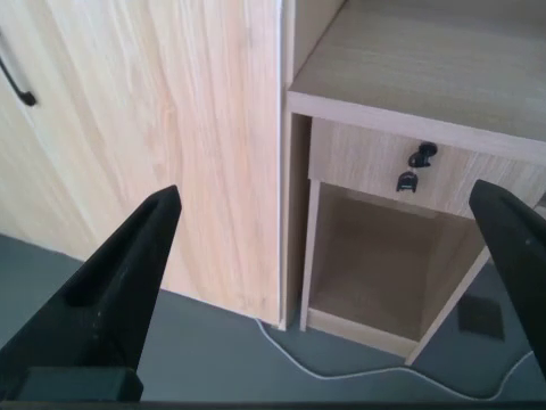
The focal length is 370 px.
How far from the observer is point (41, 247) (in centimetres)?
112.2

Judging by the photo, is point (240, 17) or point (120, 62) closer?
point (240, 17)

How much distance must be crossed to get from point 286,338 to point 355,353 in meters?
0.177

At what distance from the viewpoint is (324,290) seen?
886 mm

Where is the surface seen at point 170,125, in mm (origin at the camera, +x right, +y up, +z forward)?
(-144, 111, 534)

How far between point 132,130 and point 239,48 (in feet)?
0.769

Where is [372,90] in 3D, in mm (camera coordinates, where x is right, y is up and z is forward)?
(118, 133, 433)

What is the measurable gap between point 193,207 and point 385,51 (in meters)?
0.391

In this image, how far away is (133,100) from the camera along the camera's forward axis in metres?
0.523

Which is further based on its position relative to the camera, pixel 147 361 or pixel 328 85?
pixel 147 361

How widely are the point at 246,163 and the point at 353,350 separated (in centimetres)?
61.2

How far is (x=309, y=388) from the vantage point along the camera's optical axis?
859 mm

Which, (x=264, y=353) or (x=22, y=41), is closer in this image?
(x=22, y=41)

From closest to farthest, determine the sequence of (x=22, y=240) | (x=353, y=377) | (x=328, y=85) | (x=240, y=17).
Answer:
1. (x=240, y=17)
2. (x=328, y=85)
3. (x=353, y=377)
4. (x=22, y=240)

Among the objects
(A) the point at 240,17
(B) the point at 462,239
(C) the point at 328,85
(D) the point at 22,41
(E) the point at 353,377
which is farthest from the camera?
(E) the point at 353,377

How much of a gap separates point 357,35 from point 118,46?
12.60 inches

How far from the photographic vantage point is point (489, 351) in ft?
2.931

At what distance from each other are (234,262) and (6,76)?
1.532 feet

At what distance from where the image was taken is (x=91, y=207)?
0.763 m

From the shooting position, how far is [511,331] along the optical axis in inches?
36.19

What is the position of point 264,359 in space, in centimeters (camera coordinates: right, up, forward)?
(-1.9, -38.0, 90.2)

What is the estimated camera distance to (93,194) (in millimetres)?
725

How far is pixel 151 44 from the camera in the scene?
452 mm
